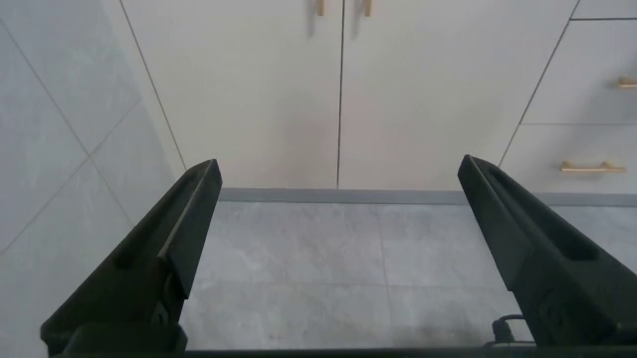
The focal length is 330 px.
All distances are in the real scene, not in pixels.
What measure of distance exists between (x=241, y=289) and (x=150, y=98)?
0.517m

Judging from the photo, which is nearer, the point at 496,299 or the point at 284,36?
the point at 284,36

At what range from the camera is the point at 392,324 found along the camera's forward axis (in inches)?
30.22

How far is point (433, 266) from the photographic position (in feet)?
2.862

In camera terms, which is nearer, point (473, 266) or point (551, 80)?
point (551, 80)

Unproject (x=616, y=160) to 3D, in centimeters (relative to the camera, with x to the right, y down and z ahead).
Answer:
(76.9, -6.0, 81.4)

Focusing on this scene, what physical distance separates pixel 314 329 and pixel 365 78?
586 mm

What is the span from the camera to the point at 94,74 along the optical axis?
589 mm

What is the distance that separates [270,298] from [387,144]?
48.8 centimetres

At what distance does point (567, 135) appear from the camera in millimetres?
762

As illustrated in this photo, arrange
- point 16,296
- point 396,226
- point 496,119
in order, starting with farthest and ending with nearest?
1. point 396,226
2. point 496,119
3. point 16,296

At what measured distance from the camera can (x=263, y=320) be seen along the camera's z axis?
2.574 feet

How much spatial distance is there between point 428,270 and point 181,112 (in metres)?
0.743

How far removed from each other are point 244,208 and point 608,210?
113.1 cm

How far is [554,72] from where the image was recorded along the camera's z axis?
0.653 m

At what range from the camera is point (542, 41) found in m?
0.611

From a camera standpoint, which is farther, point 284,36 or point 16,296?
point 284,36

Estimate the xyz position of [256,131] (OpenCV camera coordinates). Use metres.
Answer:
(-0.146, -0.127, 0.791)

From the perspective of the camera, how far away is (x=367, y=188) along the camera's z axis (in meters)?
0.912

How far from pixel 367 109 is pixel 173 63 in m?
0.428

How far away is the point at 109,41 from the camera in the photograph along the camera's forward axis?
0.621m

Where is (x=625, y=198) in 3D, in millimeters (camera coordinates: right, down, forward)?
(946, 44, 973)

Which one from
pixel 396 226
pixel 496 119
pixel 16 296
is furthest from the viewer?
pixel 396 226
